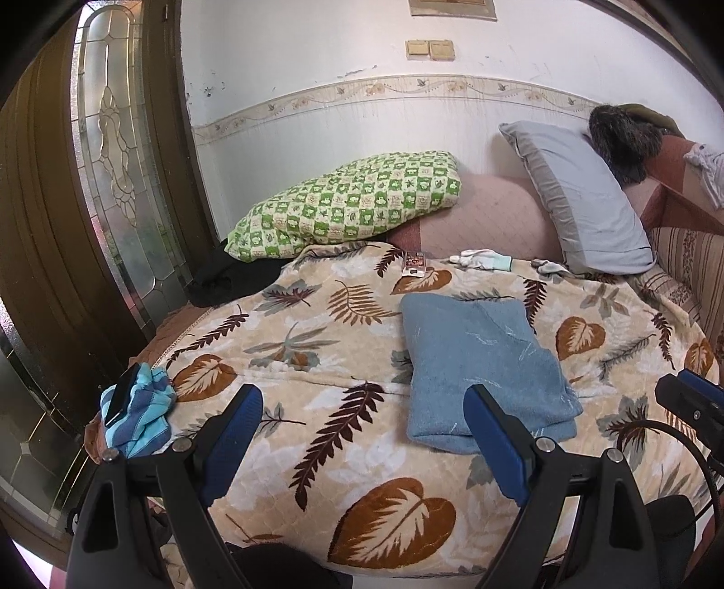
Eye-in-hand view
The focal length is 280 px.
Let me know the depth of the crumpled blue striped garment at (136, 415).

306 mm

Let me know the depth of the leaf-patterned blanket at (317, 345).

512 mm

Let me know the depth of the small packet at (414, 265).

716 mm

Let me know the depth of the grey pillow at (584, 200).

546 mm

Let me know the depth of the green checked pillow at (349, 206).

695 mm

